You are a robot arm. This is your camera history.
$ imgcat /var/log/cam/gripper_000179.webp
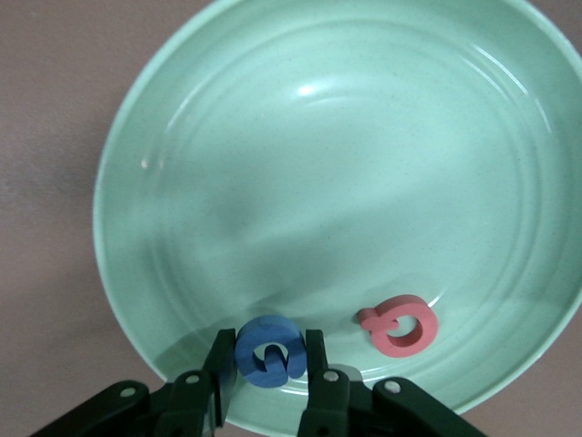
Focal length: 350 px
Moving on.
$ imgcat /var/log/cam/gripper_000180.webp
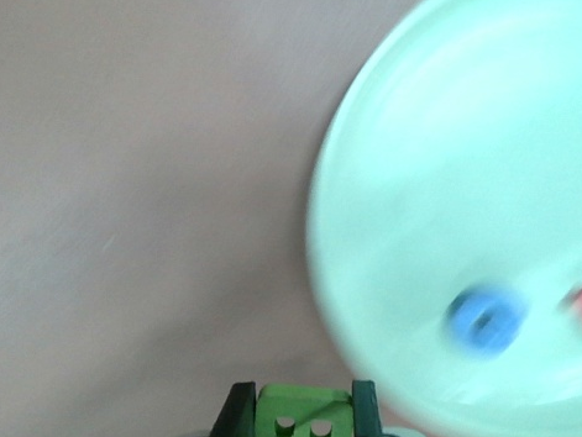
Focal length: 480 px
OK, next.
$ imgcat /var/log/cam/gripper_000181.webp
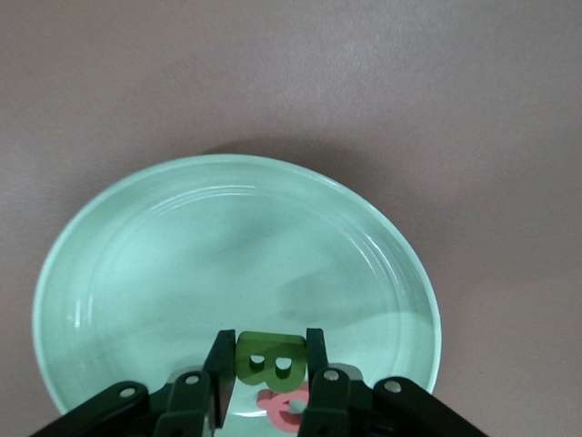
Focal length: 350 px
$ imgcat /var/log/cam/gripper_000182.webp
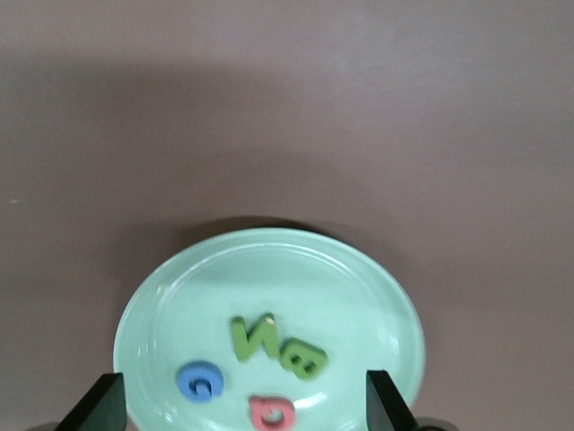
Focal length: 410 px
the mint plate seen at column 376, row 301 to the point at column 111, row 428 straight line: 18 centimetres.
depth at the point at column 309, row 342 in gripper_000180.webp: 22 centimetres.
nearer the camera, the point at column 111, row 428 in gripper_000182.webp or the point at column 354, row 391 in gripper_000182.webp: The point at column 111, row 428 in gripper_000182.webp.
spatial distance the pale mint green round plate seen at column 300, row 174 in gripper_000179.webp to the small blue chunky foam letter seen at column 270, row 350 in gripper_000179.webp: 7 centimetres.
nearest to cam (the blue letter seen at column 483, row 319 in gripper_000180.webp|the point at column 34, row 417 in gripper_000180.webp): The blue letter seen at column 483, row 319 in gripper_000180.webp.
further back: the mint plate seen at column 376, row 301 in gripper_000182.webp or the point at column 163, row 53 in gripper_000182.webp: The mint plate seen at column 376, row 301 in gripper_000182.webp.
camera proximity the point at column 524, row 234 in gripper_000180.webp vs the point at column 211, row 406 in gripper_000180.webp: The point at column 524, row 234 in gripper_000180.webp.
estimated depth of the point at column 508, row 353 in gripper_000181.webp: 19 centimetres.
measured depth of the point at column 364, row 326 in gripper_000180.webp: 19 centimetres.
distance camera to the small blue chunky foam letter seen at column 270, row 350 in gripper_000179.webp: 15 centimetres.
